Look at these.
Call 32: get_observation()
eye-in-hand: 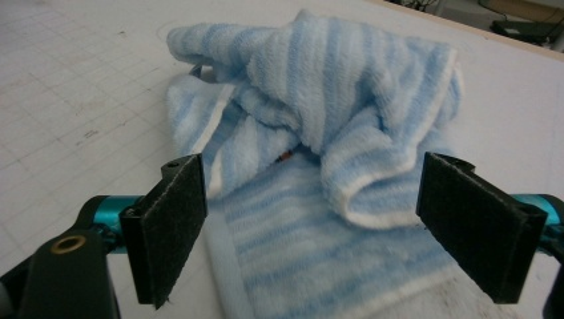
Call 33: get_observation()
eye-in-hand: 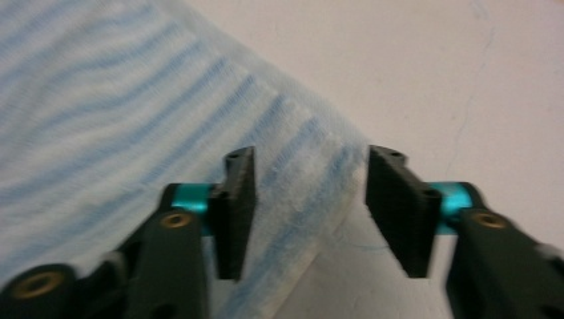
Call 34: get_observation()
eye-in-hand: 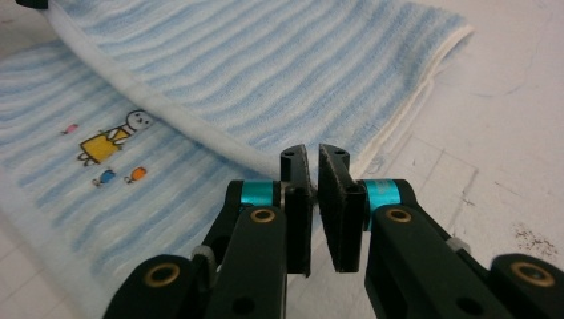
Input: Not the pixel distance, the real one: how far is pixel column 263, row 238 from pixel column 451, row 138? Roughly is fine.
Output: The distance is about 16 cm.
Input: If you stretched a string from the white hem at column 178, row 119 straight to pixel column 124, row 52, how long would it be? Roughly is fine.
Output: Approximately 10 cm.
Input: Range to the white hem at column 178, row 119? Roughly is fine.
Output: 17 cm or so.
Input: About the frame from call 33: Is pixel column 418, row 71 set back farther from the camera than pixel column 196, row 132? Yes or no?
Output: Yes
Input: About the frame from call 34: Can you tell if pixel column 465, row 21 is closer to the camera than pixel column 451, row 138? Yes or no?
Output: No
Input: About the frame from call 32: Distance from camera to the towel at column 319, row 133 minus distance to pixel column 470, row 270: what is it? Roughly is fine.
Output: Approximately 8 cm.
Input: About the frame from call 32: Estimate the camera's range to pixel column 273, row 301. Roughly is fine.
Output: I'd estimate 13 cm.
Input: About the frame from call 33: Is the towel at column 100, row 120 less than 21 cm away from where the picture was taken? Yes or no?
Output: Yes
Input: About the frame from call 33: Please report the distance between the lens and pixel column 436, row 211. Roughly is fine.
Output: 7 cm.
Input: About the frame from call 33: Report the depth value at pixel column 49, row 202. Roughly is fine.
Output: Approximately 10 cm.
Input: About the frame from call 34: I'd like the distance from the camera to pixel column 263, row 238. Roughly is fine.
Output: 6 cm.
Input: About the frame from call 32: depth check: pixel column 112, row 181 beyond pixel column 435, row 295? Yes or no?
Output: Yes
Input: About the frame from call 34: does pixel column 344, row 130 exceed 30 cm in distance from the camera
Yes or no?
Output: No
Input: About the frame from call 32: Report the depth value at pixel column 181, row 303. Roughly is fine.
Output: That's 13 cm.
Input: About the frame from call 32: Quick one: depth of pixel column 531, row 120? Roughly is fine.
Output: 22 cm from the camera.
